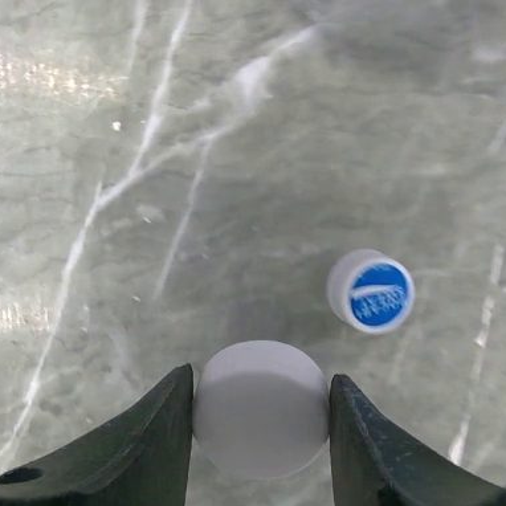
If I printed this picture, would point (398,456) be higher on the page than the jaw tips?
No.
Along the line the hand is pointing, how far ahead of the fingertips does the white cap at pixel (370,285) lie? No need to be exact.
Approx. 5 centimetres.
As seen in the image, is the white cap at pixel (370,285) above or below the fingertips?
Above.
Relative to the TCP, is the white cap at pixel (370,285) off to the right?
Yes.
